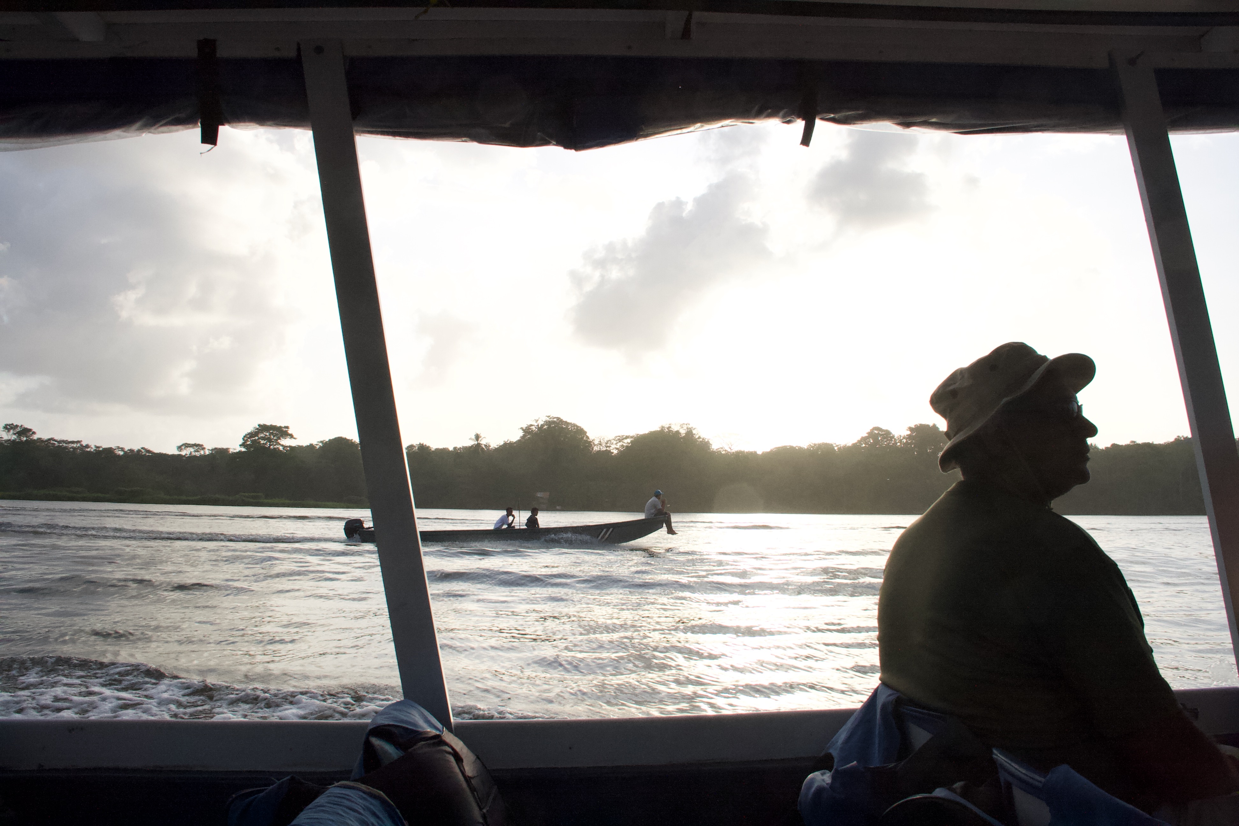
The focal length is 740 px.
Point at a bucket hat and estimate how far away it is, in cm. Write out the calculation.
Pixel: (999, 388)
Endpoints: (942, 416), (1082, 353)
Size in the image = sqrt((1082 - 942)^2 + (416 - 353)^2) = 154 px
True size ≈ 26.6 cm
Depth = focal length * true size / size in the image = 740 * 26.6 / 154 = 127.8 cm
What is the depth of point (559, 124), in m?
1.88
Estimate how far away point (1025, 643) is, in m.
1.05
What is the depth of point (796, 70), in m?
1.91
